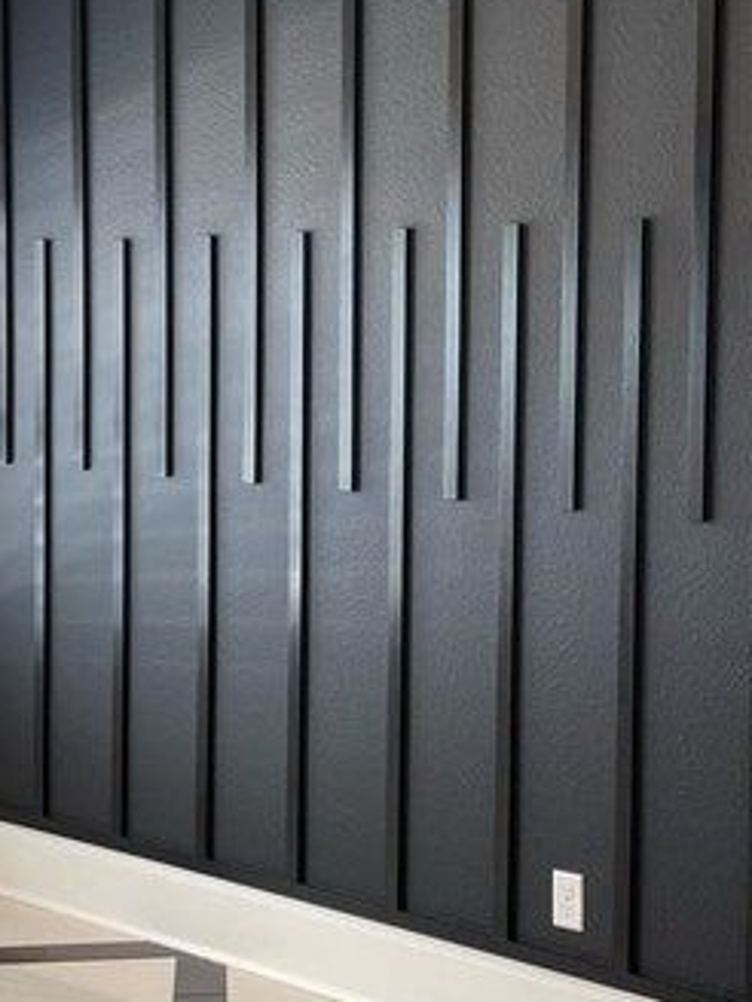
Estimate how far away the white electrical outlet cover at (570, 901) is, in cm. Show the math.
Edge pixels: (568, 871), (567, 932)
Physical size ≈ 11.7 cm
Size in pixels = √((568 - 567)² + (932 - 871)²) = 61 px
Focal length ≈ 1710 px
Distance = focal length × physical size / size in pixels = 1710 × 11.7 / 61 = 328.0 cm
